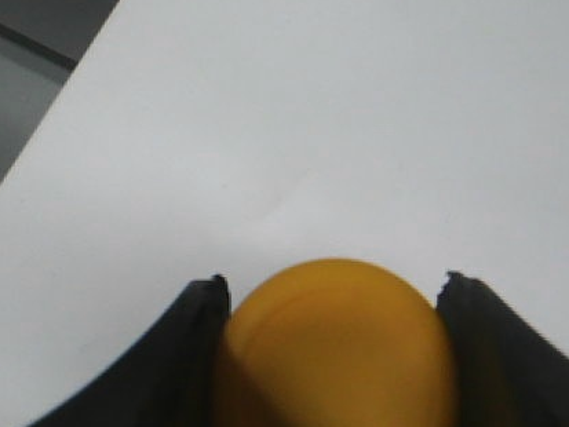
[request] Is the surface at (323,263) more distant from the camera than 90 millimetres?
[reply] Yes
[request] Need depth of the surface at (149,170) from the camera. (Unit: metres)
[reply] 0.194 metres from the camera.
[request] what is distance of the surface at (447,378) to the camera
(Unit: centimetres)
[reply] 10.9 centimetres.
